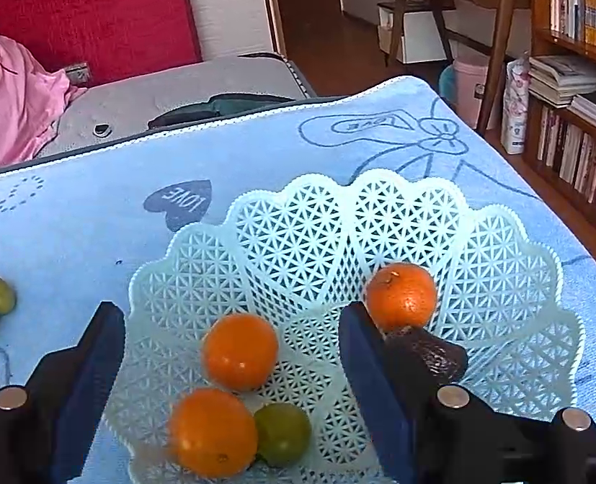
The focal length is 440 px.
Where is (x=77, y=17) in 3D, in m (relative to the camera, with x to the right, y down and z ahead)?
(-1.457, -1.516, 2.447)

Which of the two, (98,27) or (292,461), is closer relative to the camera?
(292,461)

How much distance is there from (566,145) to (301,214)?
64.55 inches

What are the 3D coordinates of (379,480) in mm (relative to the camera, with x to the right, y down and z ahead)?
(38, 102, 170)

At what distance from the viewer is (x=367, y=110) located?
470mm

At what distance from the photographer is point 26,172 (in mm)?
460

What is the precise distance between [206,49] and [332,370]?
10.605ft

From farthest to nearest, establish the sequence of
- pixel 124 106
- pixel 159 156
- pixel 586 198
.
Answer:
pixel 124 106, pixel 586 198, pixel 159 156

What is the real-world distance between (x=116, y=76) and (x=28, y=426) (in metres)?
3.135

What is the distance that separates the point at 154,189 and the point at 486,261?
29.6cm

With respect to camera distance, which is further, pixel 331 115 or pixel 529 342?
pixel 331 115

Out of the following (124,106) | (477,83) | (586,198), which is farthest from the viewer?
(477,83)

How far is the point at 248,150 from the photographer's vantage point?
0.427 metres

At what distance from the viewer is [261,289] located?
0.263 m

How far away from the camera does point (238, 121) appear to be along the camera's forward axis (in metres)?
0.491

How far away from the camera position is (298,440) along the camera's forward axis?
176 mm

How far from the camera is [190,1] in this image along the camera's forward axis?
2795mm

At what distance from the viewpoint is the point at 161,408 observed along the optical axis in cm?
18.4

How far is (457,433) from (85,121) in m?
1.835

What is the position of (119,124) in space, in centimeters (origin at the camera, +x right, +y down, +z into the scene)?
(-65.5, -43.1, 150.4)

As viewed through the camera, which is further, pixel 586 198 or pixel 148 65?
pixel 148 65

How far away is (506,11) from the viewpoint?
1.368 m
